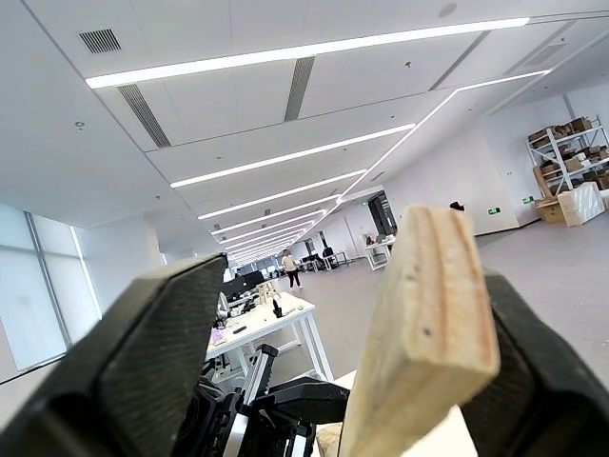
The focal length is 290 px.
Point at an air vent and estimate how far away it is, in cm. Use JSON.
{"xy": [99, 40], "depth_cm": 175.3}
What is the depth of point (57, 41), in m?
1.66
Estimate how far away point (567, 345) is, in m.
0.06
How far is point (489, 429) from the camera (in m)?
0.06
